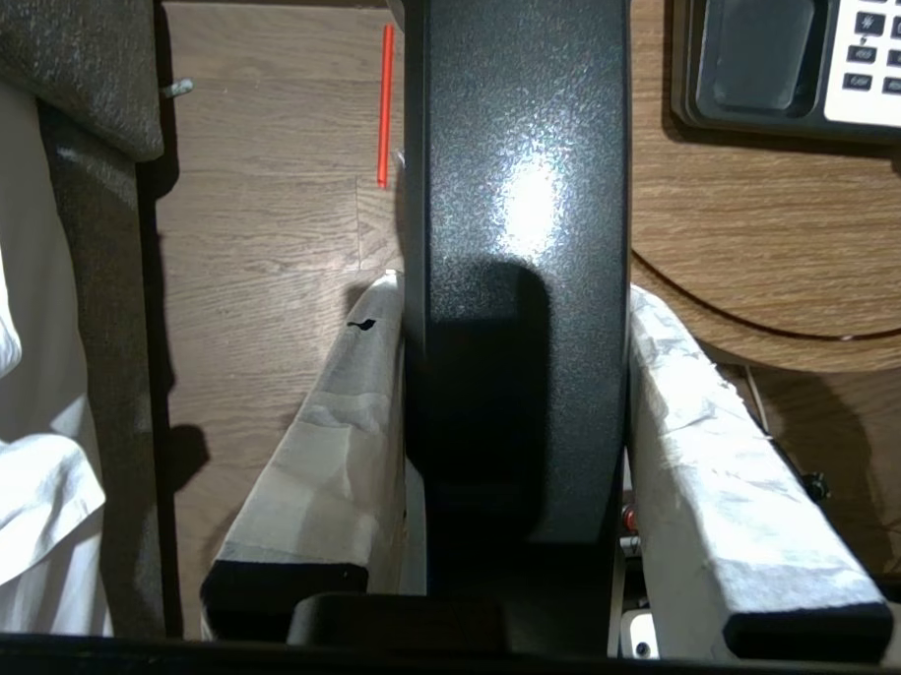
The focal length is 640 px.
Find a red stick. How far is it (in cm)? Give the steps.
Location: (385, 83)
Edge pixels: (382, 187), (389, 24)
Apparent span = sqrt((389 - 382)^2 + (187 - 24)^2) = 163 px
Real span: about 23.7 cm
Distance from the camera = focal length * real span / apparent span = 640 * 23.7 / 163 = 93.1 cm
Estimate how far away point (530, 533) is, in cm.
11.5
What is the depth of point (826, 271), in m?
0.364
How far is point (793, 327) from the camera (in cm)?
35.9
